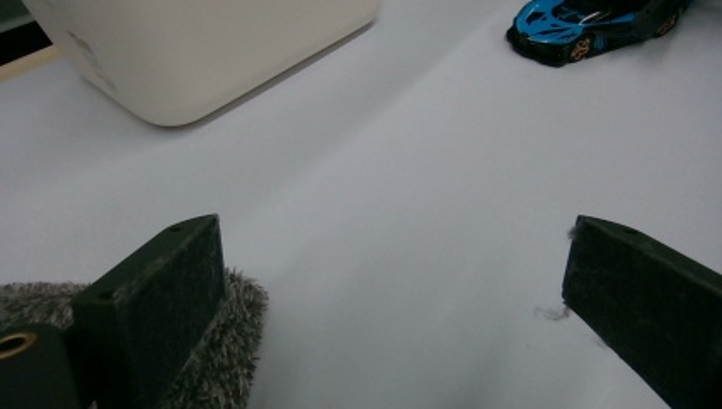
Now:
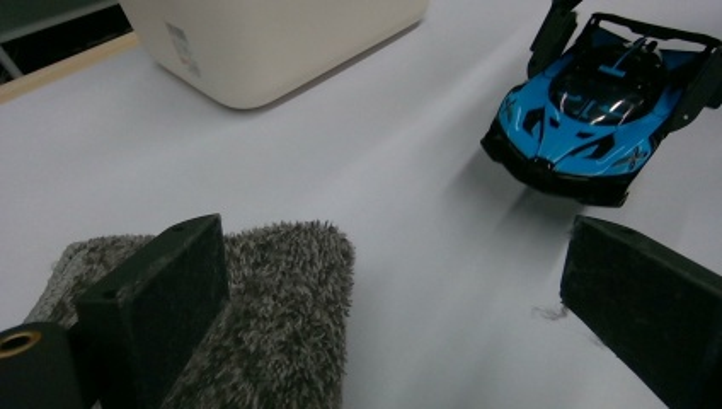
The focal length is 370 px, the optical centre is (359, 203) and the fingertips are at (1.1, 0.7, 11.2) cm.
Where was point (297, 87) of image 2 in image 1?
[234, 99]
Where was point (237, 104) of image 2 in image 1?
[164, 121]
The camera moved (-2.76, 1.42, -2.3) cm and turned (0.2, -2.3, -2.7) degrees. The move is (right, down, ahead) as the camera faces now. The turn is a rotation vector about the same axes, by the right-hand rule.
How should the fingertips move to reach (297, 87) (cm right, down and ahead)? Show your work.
Same point in image 1: (234, 99)
Lens distortion: small
With the camera's turn undone = (234, 99) rotated by (-0.2, 2.3, 2.7) degrees = (255, 96)
Parallax in x = 255 − 297 = -42 px
Pixels from centre = 255 − 359 = -104 px
Depth = (focal length × move right − pixels from centre × move ahead) / parallax = (370 × (-2.76) − (-104) × (-2.3)) / (-42) = (-1021.2 − 239.2) / (-42) = -1260.4 / (-42) = 30.0 cm
Right of the camera = (x − centre x) × depth / focal length = (297 − 359) × 30.0 / 370 = -5.0 cm
Down from the camera = (y − centre y) × depth / focal length = (87 − 203) × 30.0 / 370 = -9.4 cm
From the fingertips = (right, down, depth) − fingertips = (-5.0, -9.4, 30.0) − (1.1, 0.7, 11.2) = (-6.1, -10.1, 18.8) cm
Between the fingers? no
